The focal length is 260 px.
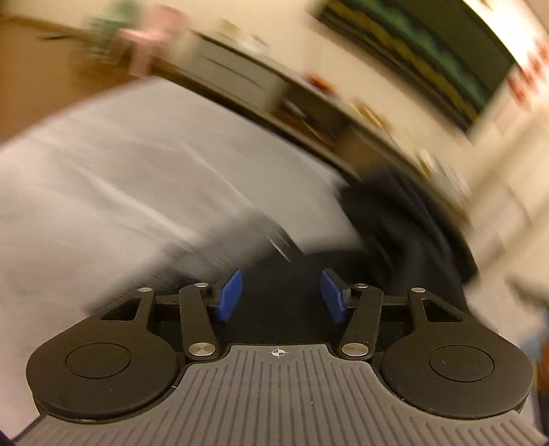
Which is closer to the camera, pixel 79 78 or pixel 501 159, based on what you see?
pixel 79 78

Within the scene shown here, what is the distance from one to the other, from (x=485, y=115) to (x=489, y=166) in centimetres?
54.5

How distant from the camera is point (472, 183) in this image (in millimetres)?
1858

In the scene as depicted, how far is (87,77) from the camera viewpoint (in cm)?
125.1

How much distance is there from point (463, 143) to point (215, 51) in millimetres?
2000

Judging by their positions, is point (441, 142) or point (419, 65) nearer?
point (419, 65)

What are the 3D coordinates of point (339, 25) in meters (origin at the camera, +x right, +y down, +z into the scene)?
(0.420, -1.300, 1.320)

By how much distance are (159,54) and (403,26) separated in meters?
1.895

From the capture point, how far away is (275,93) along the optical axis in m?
1.438

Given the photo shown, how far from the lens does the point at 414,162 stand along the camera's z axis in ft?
5.271

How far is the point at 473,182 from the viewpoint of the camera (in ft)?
6.090

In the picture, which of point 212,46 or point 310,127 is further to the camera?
point 310,127

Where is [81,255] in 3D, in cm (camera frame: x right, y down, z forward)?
(-16.2, 2.8, 17.6)

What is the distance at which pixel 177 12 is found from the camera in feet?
4.819

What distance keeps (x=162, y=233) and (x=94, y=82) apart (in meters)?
1.791

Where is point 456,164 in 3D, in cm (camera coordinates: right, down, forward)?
(155.6, -49.9, 180.3)

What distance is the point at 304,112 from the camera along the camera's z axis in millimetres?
1666

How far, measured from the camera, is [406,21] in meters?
1.171

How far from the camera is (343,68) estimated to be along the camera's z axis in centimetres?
158.0

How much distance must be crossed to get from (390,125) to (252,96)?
41.93 inches

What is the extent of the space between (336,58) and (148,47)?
4.656ft
